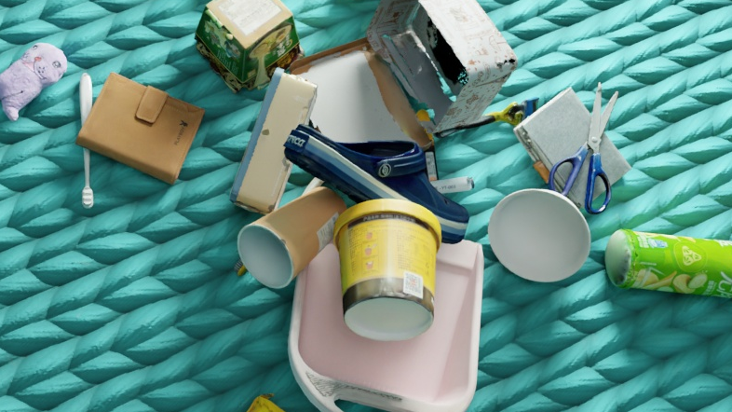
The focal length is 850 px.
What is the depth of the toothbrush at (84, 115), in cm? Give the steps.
Edges: (86, 73), (86, 208)
Physical size across the view ≈ 16.8 cm
Size in the image = 208 - 73 = 135 px
Distance from the camera = focal length · physical size / size in the image = 850 · 16.8 / 135 = 105.8 cm
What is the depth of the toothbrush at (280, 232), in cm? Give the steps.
Edges: (240, 271), (336, 206)
Physical size across the view ≈ 14.1 cm
Size in the image = √((336 - 240)² + (271 - 206)²) = 116 px
Distance from the camera = focal length · physical size / size in the image = 850 · 14.1 / 116 = 103.3 cm
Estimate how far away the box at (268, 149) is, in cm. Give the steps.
Edges: (298, 76), (250, 211)
Physical size across the view ≈ 17.1 cm
Size in the image = √((298 - 250)² + (211 - 76)²) = 143 px
Distance from the camera = focal length · physical size / size in the image = 850 · 17.1 / 143 = 101.6 cm
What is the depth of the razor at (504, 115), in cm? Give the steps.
Edges: (438, 136), (538, 99)
Physical size across the view ≈ 13.8 cm
Size in the image = √((538 - 438)² + (136 - 99)²) = 107 px
Distance from the camera = focal length · physical size / size in the image = 850 · 13.8 / 107 = 109.6 cm
